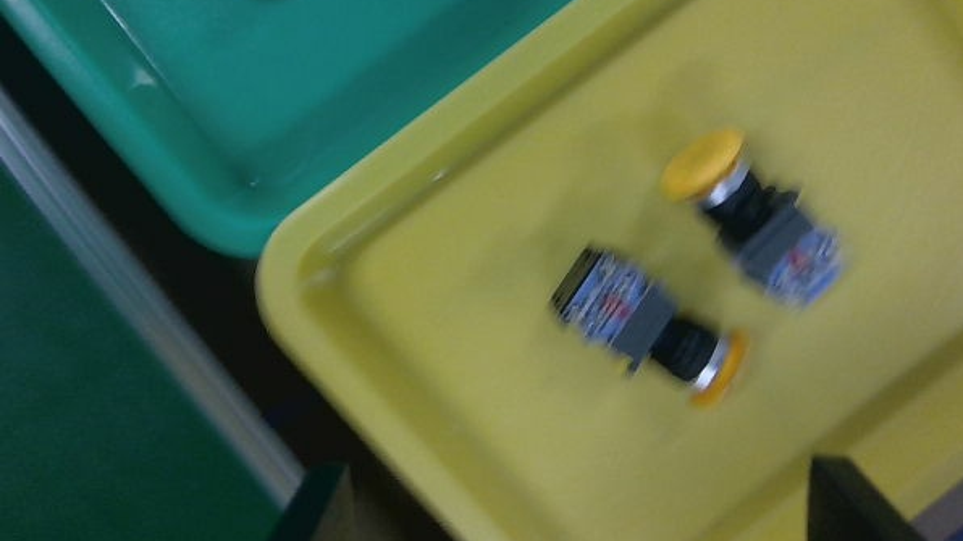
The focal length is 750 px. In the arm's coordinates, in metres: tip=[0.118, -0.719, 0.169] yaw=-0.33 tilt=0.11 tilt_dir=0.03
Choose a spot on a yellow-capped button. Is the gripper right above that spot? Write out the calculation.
Yellow-capped button: pixel (698, 168)
Going straight down, the gripper lands at: (512, 326)
Gap right in the picture ~ 0.076 m
Gap up in the picture ~ 0.066 m
Picture right, in the arm's axes = (cos(yaw), sin(yaw)) = (cos(-0.33), sin(-0.33)) = (0.946, -0.324)
Picture up, in the arm's axes = (-sin(yaw), cos(yaw)) = (0.324, 0.946)
Move = gap right * picture right + gap up * picture up = 0.076 * (0.946, -0.324) + 0.066 * (0.324, 0.946) = (0.093, 0.038) m
New position = tip + move = (0.118, -0.719) + (0.093, 0.038) = (0.211, -0.681) m
Distance to move = sqrt(0.093**2 + 0.038**2) = 0.100 m
Lined up (within 0.02 m)? 0.100 >= 0.02, so no
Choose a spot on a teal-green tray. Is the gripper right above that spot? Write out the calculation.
Teal-green tray: pixel (238, 94)
Going straight down, the gripper lands at: (512, 326)
Gap right in the picture ~ -0.109 m
Gap up in the picture ~ 0.099 m
Picture right, in the arm's axes = (cos(yaw), sin(yaw)) = (cos(-0.33), sin(-0.33)) = (0.946, -0.324)
Picture up, in the arm's axes = (-sin(yaw), cos(yaw)) = (0.324, 0.946)
Move = gap right * picture right + gap up * picture up = -0.109 * (0.946, -0.324) + 0.099 * (0.324, 0.946) = (-0.071, 0.129) m
New position = tip + move = (0.118, -0.719) + (-0.071, 0.129) = (0.047, -0.590) m
Distance to move = sqrt((-0.071)**2 + 0.129**2) = 0.147 m
Lined up (within 0.02 m)? 0.147 >= 0.02, so no
